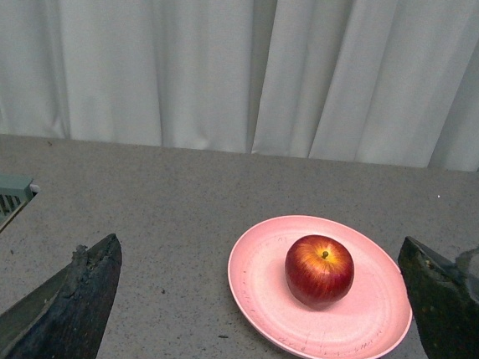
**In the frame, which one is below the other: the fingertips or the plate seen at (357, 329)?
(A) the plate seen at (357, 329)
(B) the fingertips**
A

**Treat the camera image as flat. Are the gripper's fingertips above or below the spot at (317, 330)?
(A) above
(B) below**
A

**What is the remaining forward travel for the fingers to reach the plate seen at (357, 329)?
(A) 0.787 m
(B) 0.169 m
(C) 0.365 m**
B

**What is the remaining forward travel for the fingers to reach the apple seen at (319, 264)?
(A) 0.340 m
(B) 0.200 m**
B

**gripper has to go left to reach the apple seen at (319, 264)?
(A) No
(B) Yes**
A

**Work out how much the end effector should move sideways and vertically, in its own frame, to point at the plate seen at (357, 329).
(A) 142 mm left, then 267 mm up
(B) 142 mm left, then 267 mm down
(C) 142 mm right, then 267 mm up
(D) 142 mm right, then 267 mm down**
D

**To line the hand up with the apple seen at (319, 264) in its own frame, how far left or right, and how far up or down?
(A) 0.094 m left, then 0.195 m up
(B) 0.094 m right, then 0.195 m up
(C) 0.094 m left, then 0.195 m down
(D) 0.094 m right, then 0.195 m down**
D

